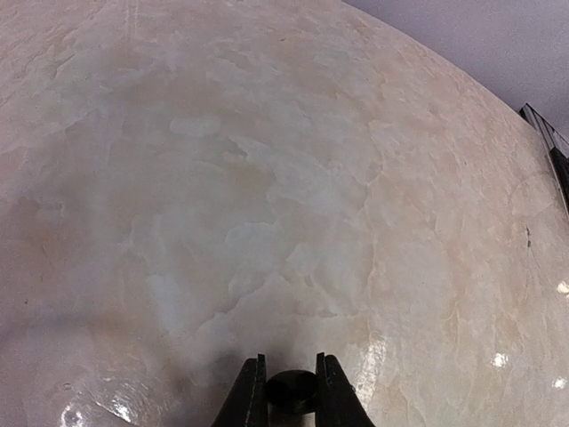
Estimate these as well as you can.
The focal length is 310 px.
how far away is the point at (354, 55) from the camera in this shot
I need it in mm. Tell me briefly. About 243 mm.
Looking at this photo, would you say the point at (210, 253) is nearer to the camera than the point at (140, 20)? yes
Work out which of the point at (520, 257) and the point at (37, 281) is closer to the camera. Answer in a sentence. The point at (37, 281) sits closer.
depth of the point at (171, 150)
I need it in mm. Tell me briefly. Approximately 136 mm.
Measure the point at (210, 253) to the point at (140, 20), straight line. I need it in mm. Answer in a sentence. I'd say 195 mm.
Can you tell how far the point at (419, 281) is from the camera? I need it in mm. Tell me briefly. Roughly 139 mm.
